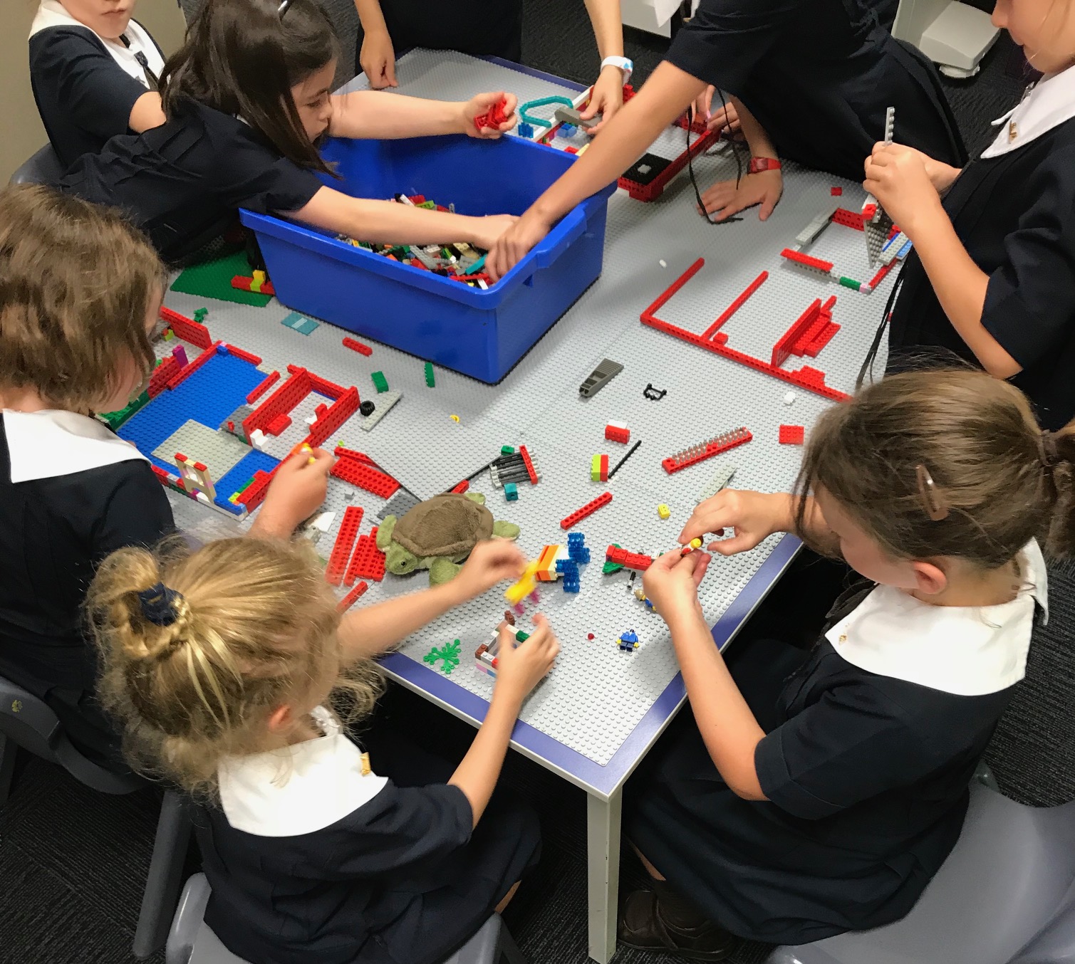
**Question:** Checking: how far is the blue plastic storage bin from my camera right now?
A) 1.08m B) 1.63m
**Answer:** B

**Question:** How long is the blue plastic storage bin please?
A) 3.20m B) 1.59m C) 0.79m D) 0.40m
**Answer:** D

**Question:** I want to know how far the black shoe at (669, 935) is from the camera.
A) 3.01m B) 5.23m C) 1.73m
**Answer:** C

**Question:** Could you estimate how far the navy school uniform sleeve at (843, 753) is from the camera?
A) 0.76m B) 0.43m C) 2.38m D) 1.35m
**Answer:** D

